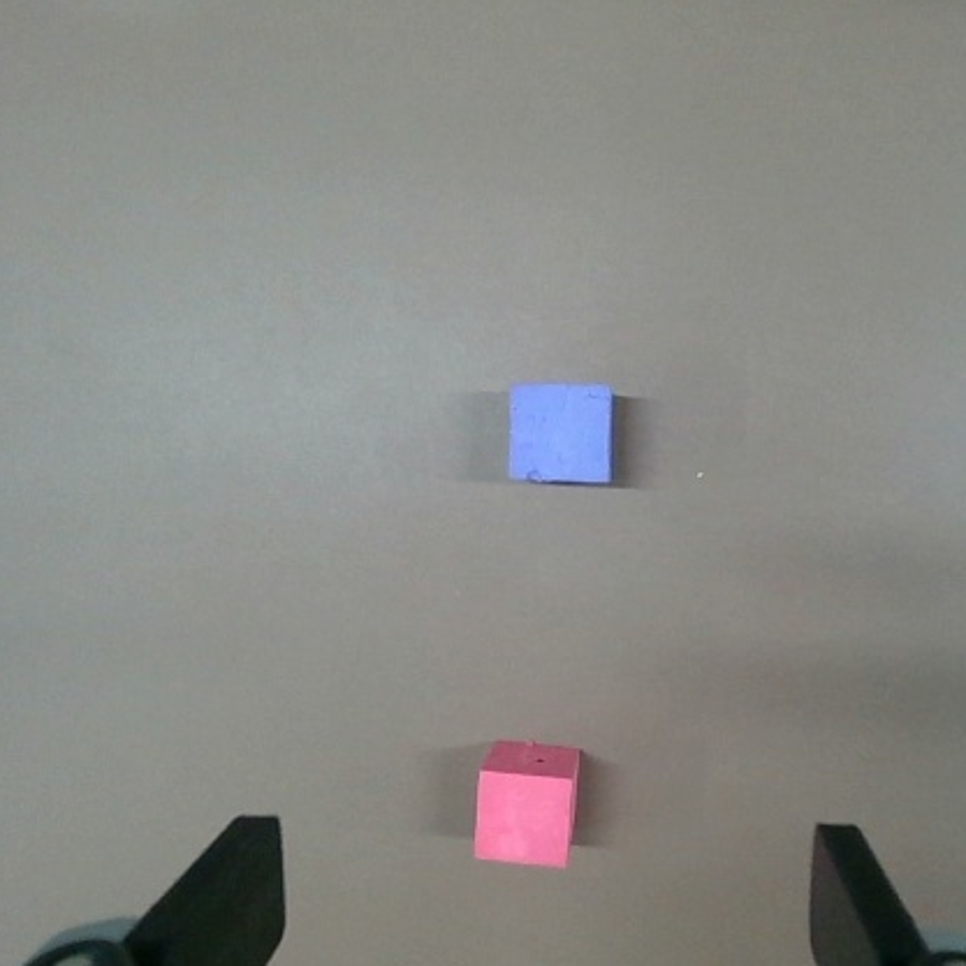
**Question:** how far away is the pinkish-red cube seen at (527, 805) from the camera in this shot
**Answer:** 56.6 cm

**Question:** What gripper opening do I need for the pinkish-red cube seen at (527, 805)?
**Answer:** 6.5 cm

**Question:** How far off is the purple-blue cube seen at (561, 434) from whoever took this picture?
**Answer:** 54.5 cm

